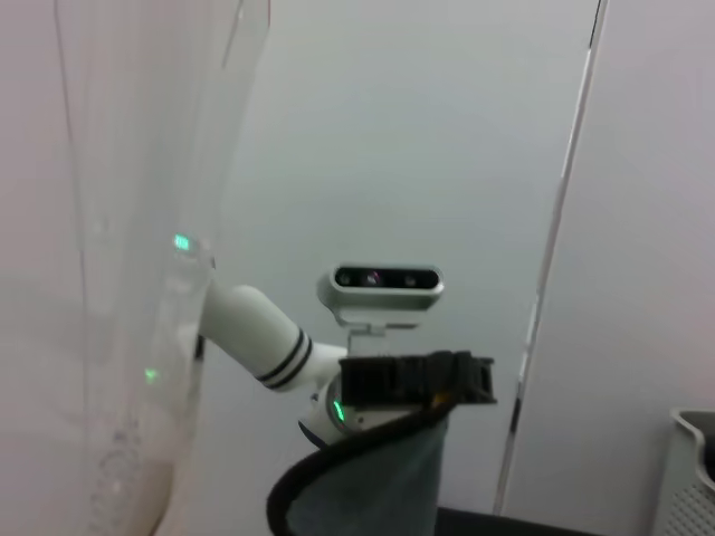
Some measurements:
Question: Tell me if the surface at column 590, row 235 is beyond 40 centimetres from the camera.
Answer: yes

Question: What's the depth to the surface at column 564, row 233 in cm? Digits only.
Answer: 76.0

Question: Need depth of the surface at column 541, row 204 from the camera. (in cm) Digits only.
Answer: 75.6

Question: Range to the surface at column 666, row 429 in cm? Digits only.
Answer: 79.5

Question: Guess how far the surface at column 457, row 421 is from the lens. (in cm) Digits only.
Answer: 80.2

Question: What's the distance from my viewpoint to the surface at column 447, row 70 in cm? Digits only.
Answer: 73.7

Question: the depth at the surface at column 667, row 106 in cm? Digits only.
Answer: 73.6

